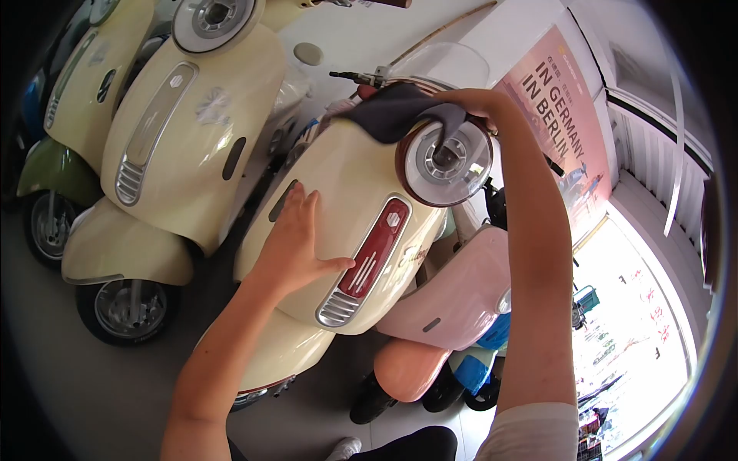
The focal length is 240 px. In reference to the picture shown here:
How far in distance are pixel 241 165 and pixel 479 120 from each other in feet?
1.47

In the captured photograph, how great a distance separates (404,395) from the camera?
0.66 metres

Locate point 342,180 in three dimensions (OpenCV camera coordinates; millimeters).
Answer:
(-33, -106, 467)

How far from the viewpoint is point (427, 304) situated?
0.74 meters

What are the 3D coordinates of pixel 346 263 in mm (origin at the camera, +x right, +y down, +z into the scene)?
(-20, 46, 360)

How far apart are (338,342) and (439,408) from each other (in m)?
0.69

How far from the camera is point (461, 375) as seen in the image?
36.46 inches

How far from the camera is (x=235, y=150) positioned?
388 millimetres

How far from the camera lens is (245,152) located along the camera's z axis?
418mm

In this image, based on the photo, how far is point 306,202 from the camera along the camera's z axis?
35.6cm

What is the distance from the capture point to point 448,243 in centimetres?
135.4

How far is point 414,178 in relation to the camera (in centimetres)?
50.7

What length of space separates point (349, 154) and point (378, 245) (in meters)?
0.19

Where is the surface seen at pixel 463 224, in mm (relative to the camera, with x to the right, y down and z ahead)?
(639, -53, 1349)

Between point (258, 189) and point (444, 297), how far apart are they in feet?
3.08

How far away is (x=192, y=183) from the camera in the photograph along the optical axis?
0.37 m
